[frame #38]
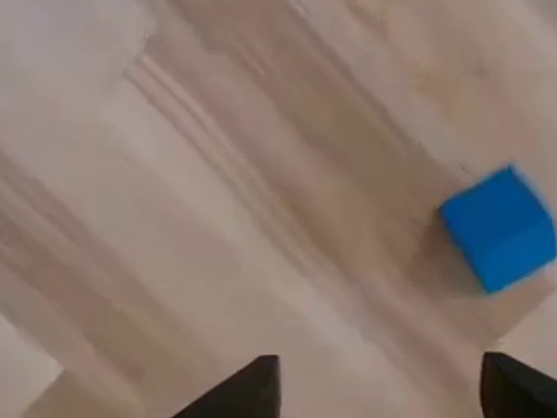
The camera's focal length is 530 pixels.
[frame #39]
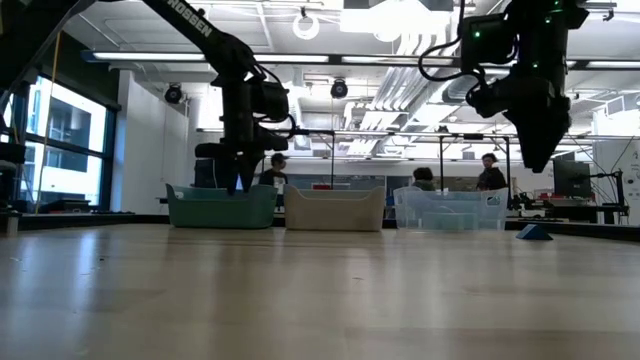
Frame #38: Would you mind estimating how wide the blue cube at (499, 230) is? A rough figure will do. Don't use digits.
three centimetres

